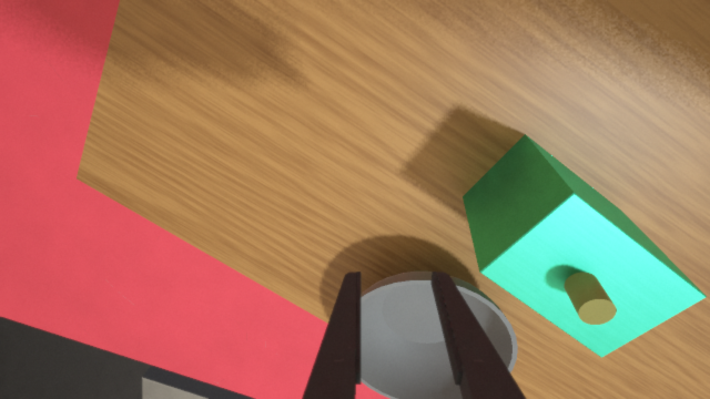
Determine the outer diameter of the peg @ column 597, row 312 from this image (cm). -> 1.4
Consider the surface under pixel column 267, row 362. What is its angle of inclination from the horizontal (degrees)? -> 0
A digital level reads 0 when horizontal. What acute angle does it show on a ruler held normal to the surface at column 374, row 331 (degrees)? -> 48
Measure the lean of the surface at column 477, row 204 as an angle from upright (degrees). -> 0
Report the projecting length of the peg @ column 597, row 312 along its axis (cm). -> 1.7
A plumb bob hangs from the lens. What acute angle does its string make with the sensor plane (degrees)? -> 62
